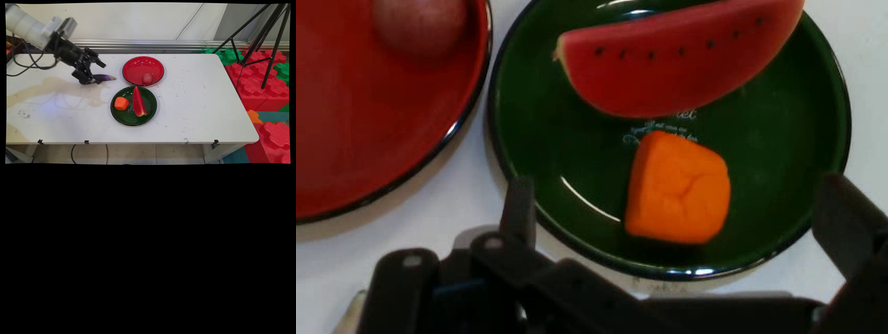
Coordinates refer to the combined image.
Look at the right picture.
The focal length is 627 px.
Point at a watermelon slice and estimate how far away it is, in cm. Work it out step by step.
Location: (680, 57)
Opposite edges: (569, 83), (790, 37)
Span in pixels = √((790 - 569)² + (83 - 37)²) = 226 px
Actual span ≈ 14.0 cm
Depth = focal length × actual span / span in pixels = 627 × 14.0 / 226 = 38.8 cm
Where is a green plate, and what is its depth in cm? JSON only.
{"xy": [535, 147], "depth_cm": 41.0}
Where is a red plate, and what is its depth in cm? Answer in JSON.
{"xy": [306, 136], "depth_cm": 42.4}
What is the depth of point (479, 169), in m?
0.415
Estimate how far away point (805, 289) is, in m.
0.376
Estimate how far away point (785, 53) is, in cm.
42.9
